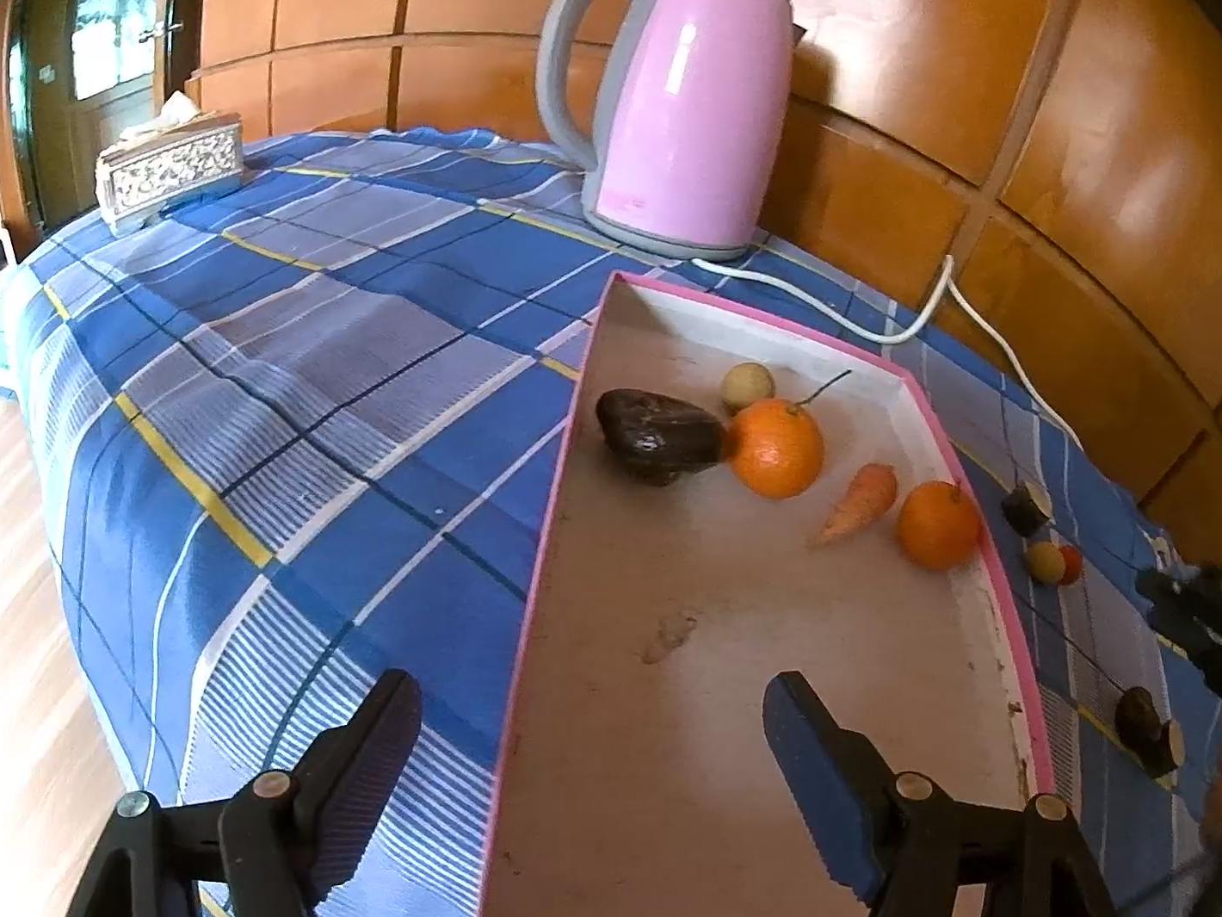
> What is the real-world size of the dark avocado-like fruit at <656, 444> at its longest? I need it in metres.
0.048 metres
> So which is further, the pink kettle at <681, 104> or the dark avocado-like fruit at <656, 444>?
The pink kettle
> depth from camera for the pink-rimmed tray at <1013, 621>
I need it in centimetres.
16.4 centimetres
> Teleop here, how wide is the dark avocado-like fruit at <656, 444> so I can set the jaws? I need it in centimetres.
3.4 centimetres
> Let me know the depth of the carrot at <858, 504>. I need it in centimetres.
20.4 centimetres
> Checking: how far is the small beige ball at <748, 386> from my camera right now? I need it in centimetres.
23.0 centimetres
